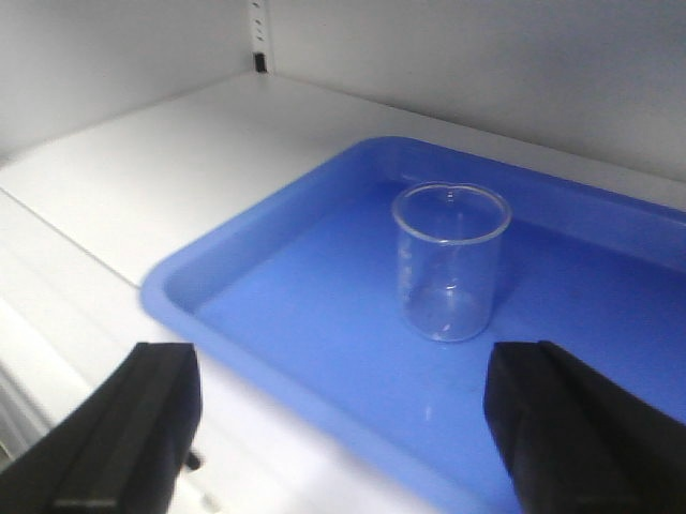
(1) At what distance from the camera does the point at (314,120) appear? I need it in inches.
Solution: 21.6 in
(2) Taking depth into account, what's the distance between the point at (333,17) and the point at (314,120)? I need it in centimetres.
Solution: 13.0 cm
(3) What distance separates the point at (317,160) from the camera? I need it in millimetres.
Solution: 476 mm
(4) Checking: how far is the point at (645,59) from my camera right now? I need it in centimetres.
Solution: 41.7 cm
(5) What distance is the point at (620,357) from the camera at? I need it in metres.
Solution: 0.284 m
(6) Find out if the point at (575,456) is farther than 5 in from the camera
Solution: No
